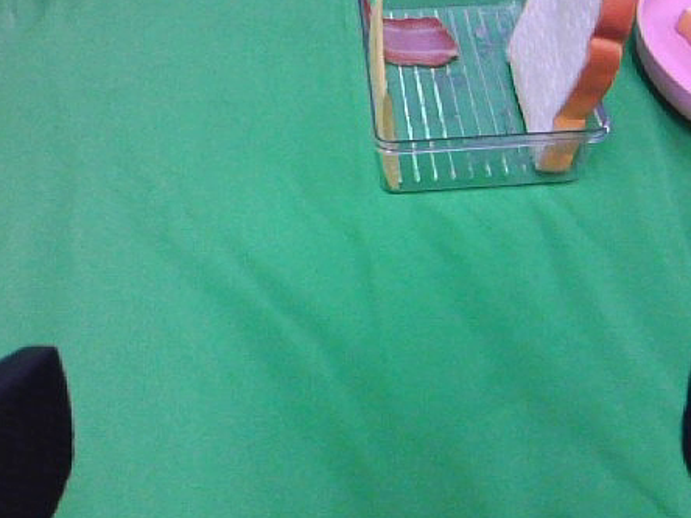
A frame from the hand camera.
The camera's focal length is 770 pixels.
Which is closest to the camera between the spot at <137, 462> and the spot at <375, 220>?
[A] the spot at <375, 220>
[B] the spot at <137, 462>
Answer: B
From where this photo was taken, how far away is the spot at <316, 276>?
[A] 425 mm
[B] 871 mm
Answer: A
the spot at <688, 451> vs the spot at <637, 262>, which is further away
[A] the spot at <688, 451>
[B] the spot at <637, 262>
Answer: B
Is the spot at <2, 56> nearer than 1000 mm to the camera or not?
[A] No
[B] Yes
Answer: B
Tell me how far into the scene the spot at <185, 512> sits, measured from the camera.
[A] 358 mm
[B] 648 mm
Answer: A
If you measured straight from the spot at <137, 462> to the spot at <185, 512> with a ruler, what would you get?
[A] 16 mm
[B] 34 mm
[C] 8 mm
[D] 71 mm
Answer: B
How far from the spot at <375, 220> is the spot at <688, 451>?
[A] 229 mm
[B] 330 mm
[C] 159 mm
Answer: B
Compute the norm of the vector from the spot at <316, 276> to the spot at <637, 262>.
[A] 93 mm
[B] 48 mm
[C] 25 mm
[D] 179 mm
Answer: D
